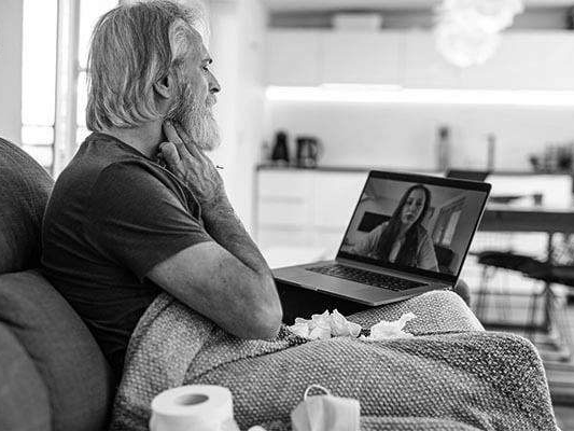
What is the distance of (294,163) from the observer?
7.17 m

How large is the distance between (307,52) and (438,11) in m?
1.30

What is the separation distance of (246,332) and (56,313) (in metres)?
0.33

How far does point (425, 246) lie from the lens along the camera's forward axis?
230 cm

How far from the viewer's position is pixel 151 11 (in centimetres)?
161

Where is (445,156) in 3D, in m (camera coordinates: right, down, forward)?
(1.39, -0.52, 7.00)

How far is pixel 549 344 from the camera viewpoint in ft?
15.1

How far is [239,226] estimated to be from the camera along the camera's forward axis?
1.60m

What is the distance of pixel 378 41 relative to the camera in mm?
6812

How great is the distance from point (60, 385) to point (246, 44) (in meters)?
5.16

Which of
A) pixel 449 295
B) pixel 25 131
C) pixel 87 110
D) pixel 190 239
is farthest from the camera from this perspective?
pixel 25 131

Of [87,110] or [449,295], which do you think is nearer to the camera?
[87,110]

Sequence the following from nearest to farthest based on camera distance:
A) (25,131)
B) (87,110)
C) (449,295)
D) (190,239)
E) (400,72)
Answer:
(190,239) → (87,110) → (449,295) → (25,131) → (400,72)

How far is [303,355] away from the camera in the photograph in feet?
4.73

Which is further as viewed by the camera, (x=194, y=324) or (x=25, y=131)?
(x=25, y=131)

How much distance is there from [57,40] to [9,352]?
2.73 metres

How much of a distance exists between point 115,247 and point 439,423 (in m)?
0.62

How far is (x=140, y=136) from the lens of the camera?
1650 millimetres

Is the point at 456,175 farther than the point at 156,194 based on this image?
Yes

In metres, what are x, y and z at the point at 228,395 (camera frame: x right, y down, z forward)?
(-0.09, 0.27, 1.18)

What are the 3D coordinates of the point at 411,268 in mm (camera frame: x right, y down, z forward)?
(363, 155, 2318)

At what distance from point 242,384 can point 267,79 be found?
584cm

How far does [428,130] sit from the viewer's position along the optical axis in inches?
281
